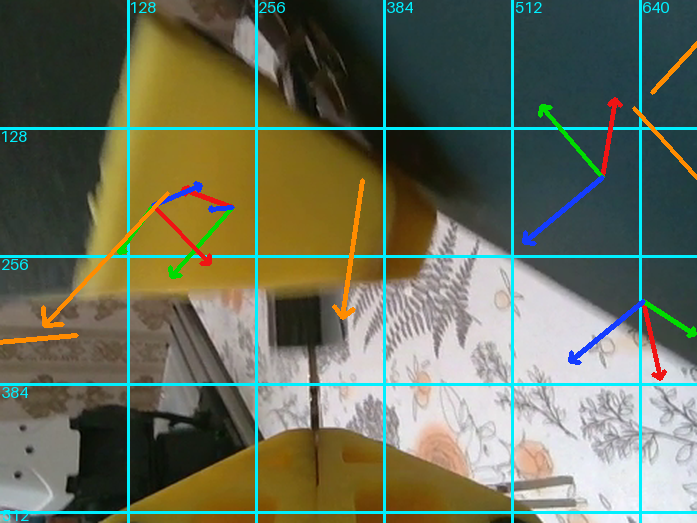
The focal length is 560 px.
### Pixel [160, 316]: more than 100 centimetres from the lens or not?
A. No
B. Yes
A

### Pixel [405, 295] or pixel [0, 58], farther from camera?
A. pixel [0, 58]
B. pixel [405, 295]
B

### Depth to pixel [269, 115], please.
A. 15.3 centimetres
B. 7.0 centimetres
B

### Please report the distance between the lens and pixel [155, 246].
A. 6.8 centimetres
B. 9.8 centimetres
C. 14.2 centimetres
A

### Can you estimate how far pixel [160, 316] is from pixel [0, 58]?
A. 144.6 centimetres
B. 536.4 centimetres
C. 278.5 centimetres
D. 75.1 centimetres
D

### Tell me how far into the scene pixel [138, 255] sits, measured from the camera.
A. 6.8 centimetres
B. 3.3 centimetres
A

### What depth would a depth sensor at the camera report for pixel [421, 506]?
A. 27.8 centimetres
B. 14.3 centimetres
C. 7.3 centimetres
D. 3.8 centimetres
C

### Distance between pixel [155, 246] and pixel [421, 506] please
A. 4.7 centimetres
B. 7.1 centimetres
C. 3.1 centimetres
A

